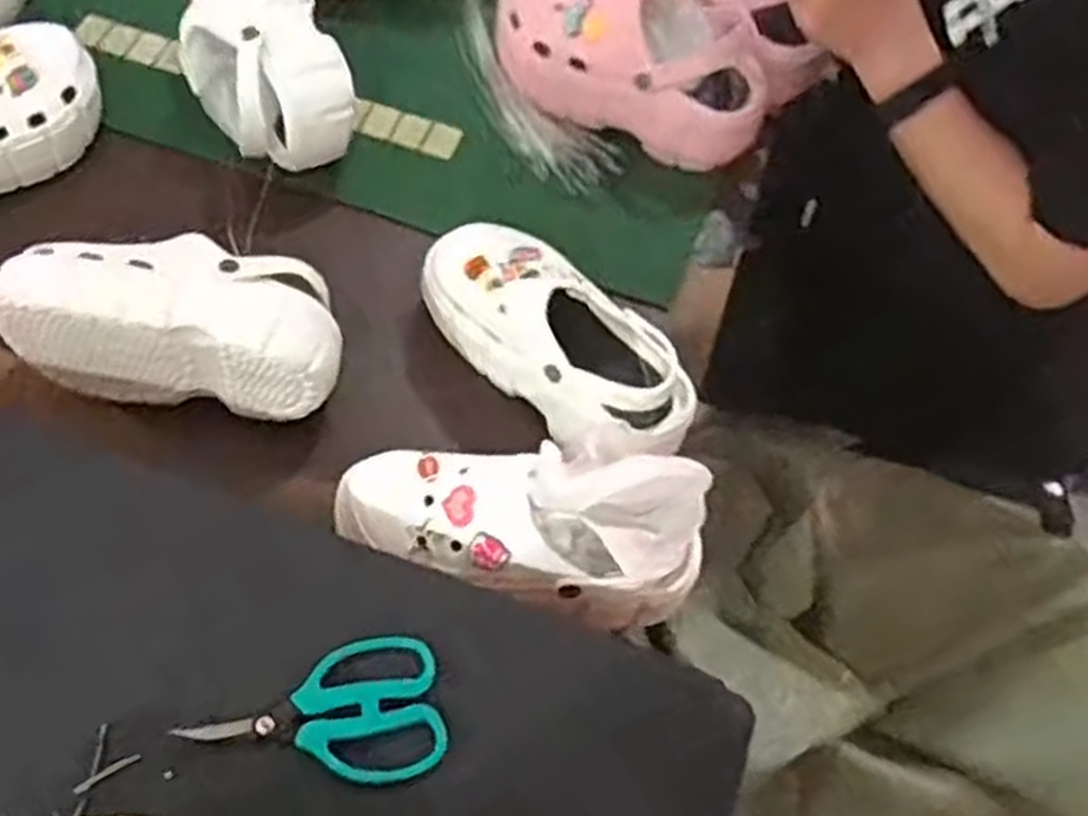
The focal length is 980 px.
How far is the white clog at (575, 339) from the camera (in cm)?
75.6
